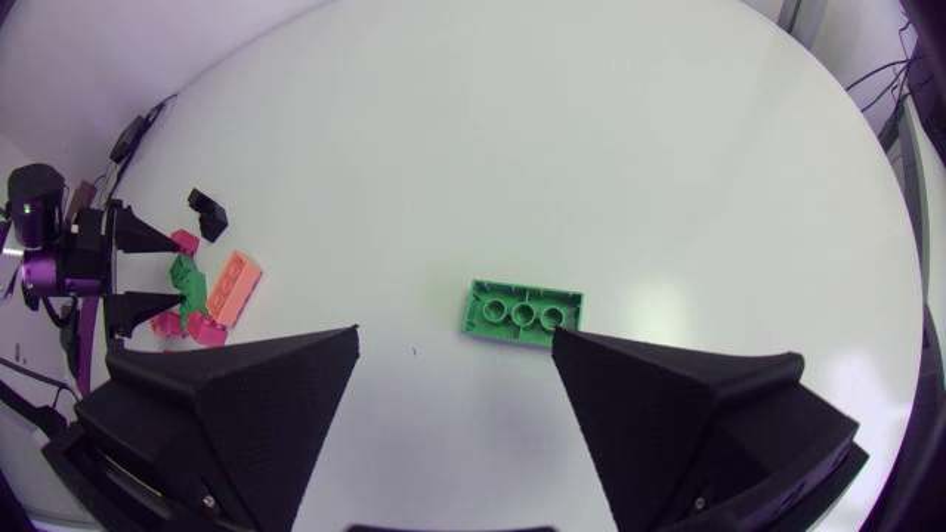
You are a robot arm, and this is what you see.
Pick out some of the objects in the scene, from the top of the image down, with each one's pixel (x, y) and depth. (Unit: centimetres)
- pink toy brick: [188, 243], 30.2 cm
- green toy brick: [182, 265], 28.5 cm
- pink toy brick: [240, 275], 24.4 cm
- green toy brick: [194, 288], 26.7 cm
- green toy brick: [509, 312], 18.0 cm
- pink toy brick: [203, 330], 22.8 cm

